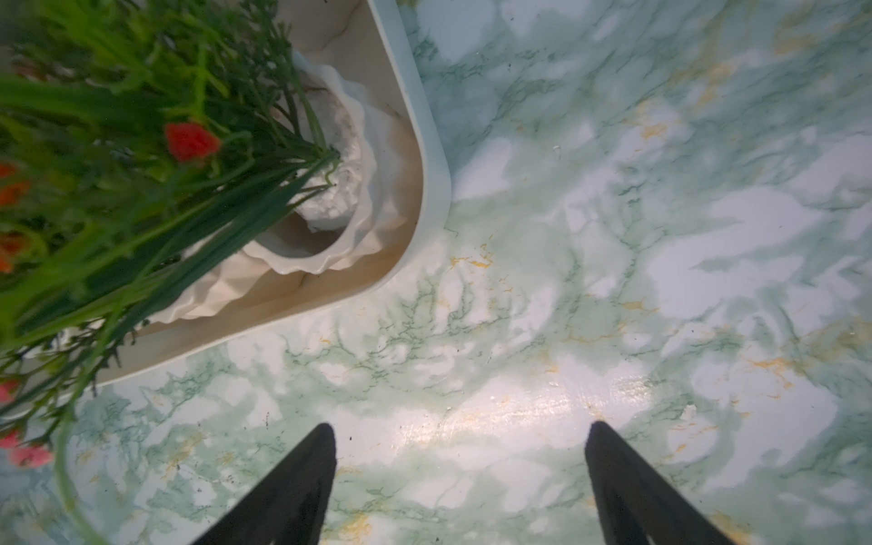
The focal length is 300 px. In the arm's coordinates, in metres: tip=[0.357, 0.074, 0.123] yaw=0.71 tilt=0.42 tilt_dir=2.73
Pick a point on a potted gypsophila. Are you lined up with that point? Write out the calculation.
Potted gypsophila: at (165, 146)
Where the gripper would land: (486, 332)
Gap right in the picture ~ -0.069 m
Gap up in the picture ~ 0.079 m
Picture right, in the arm's axes = (cos(yaw), sin(yaw)) = (cos(0.71), sin(0.71)) = (0.758, 0.652)
Picture up, in the arm's axes = (-sin(yaw), cos(yaw)) = (-0.652, 0.758)
Move = gap right * picture right + gap up * picture up = -0.069 * (0.758, 0.652) + 0.079 * (-0.652, 0.758) = (-0.104, 0.015) m
Target = tip + move = (0.357, 0.074) + (-0.104, 0.015) = (0.253, 0.089) m
Distance to move = sqrt((-0.104)**2 + 0.015**2) = 0.105 m
Lined up (within 0.02 m)? 0.105 >= 0.02, so no
